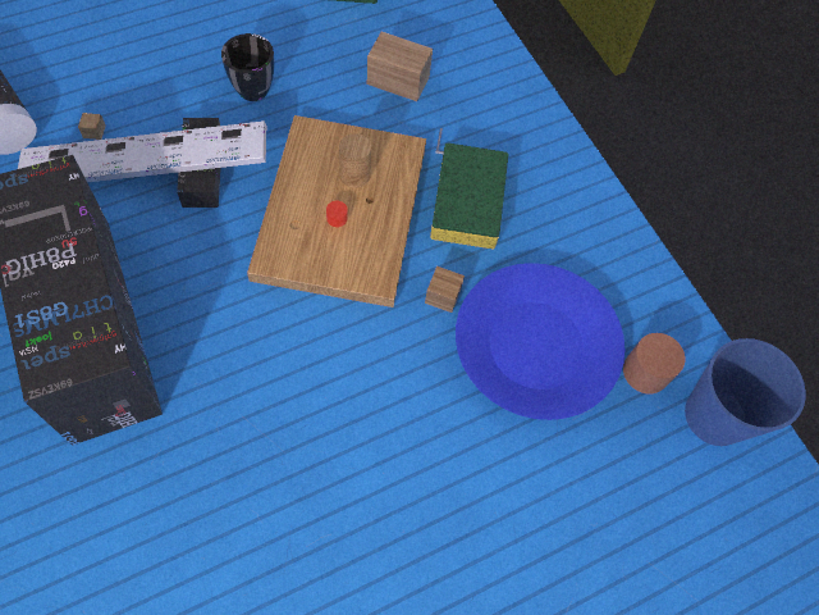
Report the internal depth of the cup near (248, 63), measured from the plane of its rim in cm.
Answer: 5.3 centimeters
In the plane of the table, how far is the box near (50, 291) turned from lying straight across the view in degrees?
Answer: 68°
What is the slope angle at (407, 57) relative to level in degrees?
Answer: 0°
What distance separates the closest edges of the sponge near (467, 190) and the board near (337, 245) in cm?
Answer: 2.0 centimeters
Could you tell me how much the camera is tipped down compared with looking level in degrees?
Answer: 64°
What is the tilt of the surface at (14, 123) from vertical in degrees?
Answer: 0°
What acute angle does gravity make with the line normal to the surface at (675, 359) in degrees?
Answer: 0°
